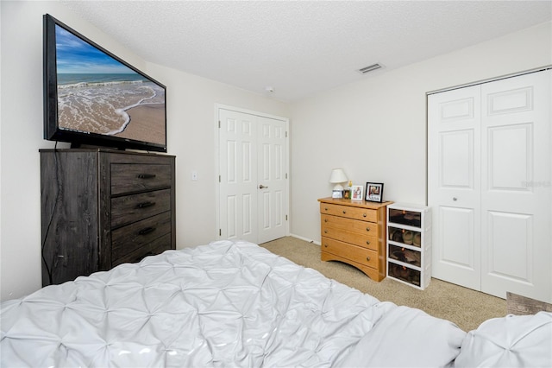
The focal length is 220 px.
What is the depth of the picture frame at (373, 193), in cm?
286.9
